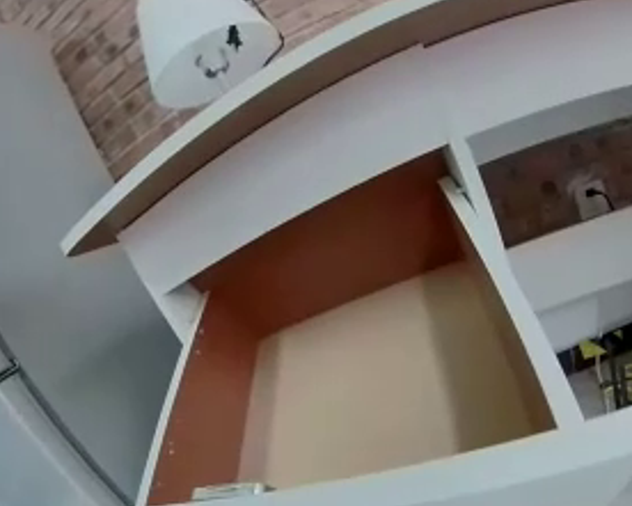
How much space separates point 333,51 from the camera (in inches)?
8.70

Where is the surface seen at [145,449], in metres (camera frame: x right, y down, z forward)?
(-0.304, 0.324, 0.499)

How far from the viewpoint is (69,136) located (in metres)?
0.77

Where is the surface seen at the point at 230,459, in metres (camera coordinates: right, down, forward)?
(-0.089, 0.200, 0.297)

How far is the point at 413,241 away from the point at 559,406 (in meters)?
0.26

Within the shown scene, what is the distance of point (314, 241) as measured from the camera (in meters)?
0.38

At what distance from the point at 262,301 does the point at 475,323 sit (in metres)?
0.25

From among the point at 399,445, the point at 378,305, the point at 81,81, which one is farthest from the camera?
the point at 81,81

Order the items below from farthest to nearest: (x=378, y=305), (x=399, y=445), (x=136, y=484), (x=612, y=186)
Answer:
(x=612, y=186)
(x=136, y=484)
(x=378, y=305)
(x=399, y=445)

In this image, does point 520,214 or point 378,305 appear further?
point 520,214

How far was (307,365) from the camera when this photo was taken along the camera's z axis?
37.0 centimetres

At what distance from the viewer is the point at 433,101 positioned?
26.8cm

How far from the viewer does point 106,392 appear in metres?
0.50

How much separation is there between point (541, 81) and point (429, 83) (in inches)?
3.56

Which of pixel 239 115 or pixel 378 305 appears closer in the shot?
pixel 239 115

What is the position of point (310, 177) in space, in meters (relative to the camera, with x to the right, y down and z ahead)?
(-0.005, -0.063, 0.297)

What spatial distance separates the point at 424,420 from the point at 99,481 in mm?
472

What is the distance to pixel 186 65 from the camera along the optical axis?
0.56 m

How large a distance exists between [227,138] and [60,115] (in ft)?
2.57

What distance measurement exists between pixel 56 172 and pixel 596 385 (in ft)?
4.46

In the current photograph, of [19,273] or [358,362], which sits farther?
[19,273]

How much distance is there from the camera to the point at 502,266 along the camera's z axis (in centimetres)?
20.7

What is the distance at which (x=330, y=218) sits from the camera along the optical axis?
360 millimetres
